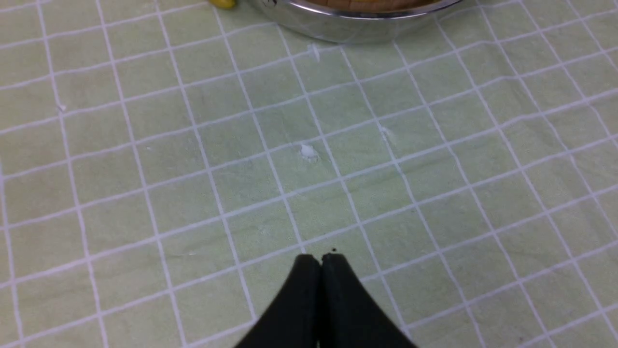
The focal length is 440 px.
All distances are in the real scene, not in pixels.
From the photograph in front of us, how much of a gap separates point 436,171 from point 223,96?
0.18 meters

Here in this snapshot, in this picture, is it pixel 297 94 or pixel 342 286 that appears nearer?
pixel 342 286

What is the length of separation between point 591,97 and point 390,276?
0.25 m

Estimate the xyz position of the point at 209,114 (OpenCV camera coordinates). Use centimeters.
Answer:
(-8.2, -5.2, 35.0)

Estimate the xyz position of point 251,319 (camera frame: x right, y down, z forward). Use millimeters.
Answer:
(-40, 94, 294)

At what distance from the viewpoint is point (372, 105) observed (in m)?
0.37

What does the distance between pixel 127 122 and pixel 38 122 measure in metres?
0.07

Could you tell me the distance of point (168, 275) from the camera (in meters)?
0.30

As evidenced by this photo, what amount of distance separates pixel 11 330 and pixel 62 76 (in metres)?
0.20

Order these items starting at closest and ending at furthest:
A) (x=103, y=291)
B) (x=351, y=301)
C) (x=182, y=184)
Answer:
(x=351, y=301)
(x=103, y=291)
(x=182, y=184)

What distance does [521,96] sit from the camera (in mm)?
386

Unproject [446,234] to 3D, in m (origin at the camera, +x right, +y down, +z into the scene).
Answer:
(0.102, 0.041, 0.330)

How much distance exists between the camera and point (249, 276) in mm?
305

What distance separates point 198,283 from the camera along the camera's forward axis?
0.984ft

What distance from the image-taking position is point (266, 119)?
35.3 cm

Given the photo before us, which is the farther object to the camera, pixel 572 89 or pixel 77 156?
pixel 572 89

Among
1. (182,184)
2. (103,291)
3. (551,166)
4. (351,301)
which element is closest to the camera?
(351,301)

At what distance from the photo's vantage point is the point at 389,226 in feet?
1.08

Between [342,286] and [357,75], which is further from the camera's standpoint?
[357,75]

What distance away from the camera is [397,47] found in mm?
395

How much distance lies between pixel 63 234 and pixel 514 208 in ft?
1.10

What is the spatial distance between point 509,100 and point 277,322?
365 mm

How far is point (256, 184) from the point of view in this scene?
0.33 m
